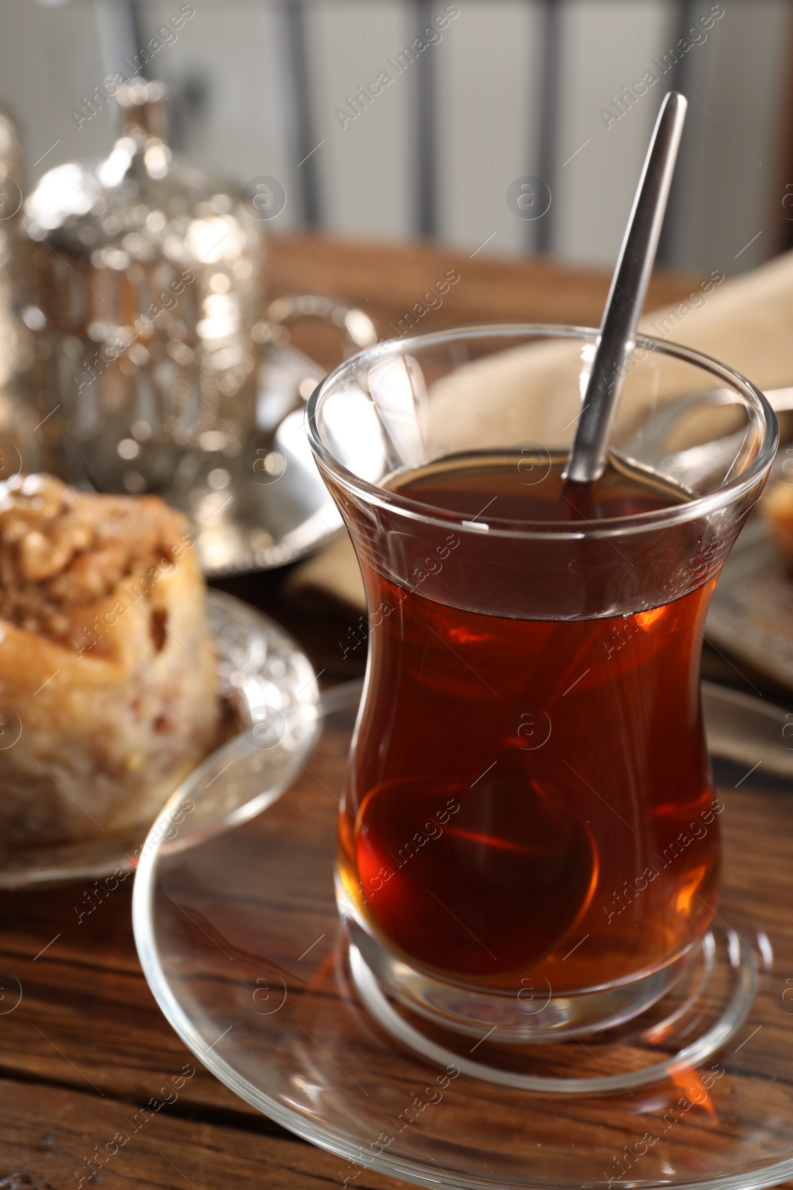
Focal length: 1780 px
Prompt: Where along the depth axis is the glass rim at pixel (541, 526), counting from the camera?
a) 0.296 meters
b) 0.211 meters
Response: b

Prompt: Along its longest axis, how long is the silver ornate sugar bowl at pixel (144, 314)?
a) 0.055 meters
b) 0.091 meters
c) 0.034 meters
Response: b

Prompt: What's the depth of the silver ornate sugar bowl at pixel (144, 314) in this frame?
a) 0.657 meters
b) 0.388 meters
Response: b

